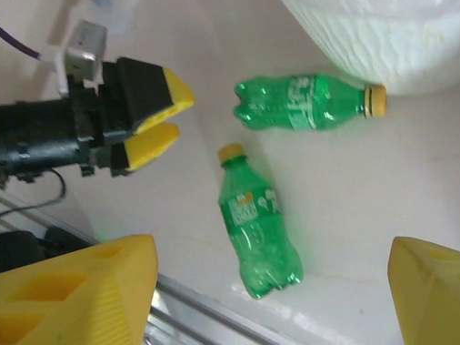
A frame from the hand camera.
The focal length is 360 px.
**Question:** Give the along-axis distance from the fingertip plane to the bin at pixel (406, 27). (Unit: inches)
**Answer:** 6.2 in.

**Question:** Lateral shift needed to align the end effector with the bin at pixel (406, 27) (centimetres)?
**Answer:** Right: 8.4 cm.

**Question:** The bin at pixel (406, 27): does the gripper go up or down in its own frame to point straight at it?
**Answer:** Up.

